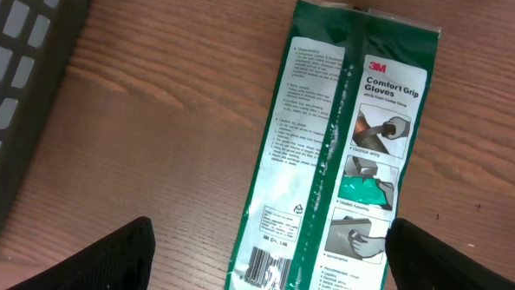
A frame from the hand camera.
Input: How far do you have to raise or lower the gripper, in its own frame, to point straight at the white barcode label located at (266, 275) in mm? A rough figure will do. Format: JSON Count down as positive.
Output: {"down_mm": 146}
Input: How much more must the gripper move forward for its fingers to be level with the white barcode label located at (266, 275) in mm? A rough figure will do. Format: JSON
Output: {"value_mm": 95}
